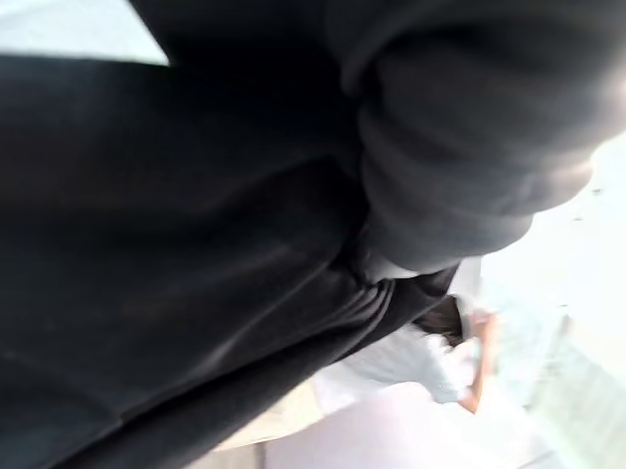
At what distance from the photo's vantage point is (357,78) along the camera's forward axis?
0.229ft

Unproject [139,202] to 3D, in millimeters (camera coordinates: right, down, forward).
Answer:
(-45, -8, 80)

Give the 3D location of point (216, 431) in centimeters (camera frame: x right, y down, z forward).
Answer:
(-3.0, 6.1, 9.1)

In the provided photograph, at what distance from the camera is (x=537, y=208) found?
2.93 inches

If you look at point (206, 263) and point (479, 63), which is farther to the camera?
point (206, 263)

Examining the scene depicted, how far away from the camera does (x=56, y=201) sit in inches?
2.96

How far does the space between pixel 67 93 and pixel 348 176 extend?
0.075 m

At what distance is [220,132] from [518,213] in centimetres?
8.2

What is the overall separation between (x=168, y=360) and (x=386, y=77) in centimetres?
9.0

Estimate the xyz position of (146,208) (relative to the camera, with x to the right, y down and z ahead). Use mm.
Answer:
(-44, -7, 81)

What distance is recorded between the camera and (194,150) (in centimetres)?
8.3

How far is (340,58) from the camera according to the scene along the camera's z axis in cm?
6.9

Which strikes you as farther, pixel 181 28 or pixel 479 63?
pixel 181 28

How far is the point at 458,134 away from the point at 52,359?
112 mm

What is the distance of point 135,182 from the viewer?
0.079m

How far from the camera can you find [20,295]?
7.2 cm

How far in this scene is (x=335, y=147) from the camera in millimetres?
94

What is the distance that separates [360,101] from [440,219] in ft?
0.120

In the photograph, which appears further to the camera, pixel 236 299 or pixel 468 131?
pixel 236 299

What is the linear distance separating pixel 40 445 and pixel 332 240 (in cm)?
9.2

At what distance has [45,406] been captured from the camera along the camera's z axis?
0.248 ft
